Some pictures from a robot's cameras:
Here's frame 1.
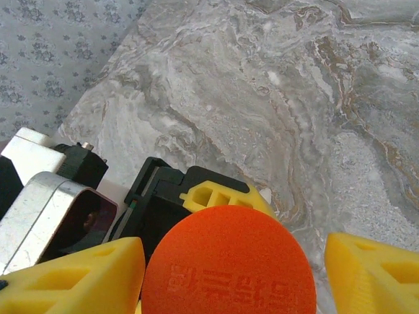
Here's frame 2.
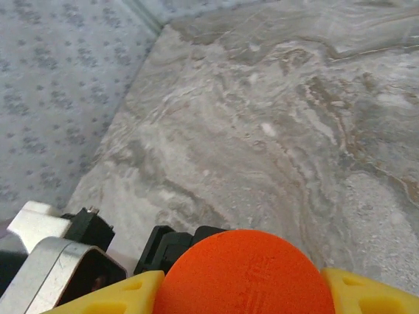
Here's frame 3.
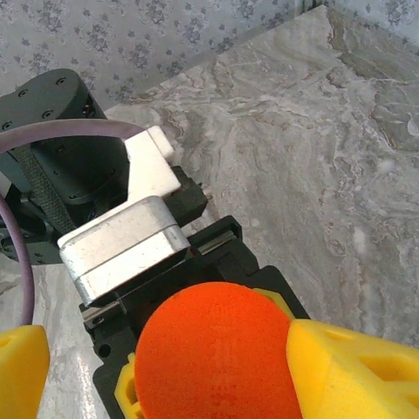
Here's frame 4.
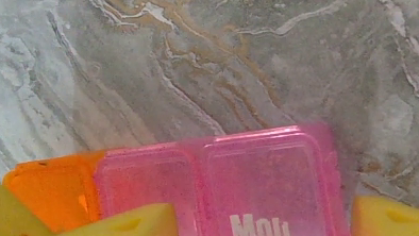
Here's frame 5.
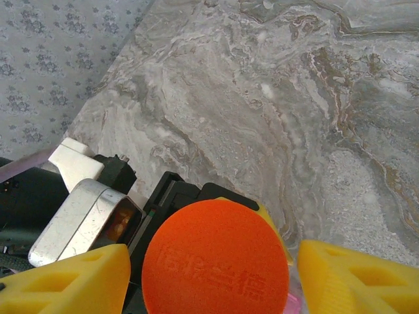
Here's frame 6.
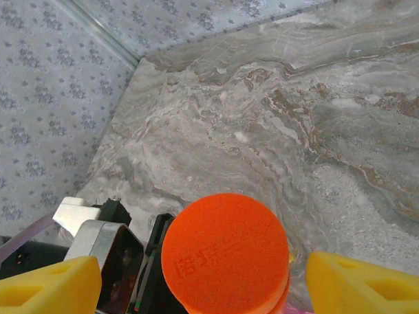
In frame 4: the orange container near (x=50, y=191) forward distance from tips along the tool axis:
0.9cm.
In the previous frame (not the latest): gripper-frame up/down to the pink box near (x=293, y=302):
17.1cm down.
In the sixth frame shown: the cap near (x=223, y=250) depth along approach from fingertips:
0.5cm.
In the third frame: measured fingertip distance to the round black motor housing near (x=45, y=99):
14.3cm.
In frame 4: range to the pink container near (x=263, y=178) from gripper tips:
1.2cm.
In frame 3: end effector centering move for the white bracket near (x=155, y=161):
0.4cm to the left / 3.2cm up.
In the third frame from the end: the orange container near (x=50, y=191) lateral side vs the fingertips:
Left.
